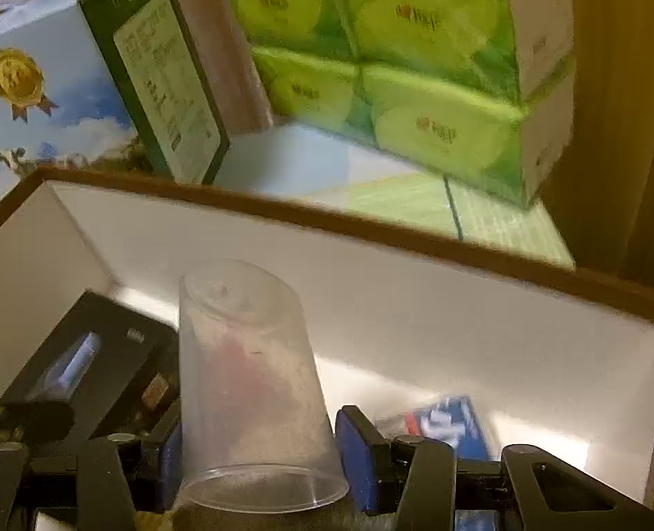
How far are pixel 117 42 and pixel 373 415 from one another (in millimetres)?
267

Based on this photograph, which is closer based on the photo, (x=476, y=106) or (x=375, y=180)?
(x=476, y=106)

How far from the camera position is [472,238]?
337 mm

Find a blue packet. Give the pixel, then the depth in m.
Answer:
(444, 423), 0.219 m

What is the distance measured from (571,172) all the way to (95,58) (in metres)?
0.506

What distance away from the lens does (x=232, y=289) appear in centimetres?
14.2

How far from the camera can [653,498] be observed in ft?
0.358

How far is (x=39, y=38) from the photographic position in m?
0.256

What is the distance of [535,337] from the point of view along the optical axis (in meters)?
0.187

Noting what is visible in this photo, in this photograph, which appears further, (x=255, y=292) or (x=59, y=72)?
(x=59, y=72)

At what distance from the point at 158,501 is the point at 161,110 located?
302 mm

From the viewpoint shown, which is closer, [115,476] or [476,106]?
[115,476]

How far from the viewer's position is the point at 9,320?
0.279 meters

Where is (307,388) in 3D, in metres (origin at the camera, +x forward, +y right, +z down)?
(0.131, -0.005, 0.032)

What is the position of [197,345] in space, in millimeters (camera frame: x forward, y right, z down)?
(131, -34, 21)

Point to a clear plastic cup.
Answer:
[253, 389]

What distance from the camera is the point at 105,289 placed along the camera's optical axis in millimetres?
349

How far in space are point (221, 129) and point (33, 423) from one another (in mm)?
335

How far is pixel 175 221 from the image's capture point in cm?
25.0
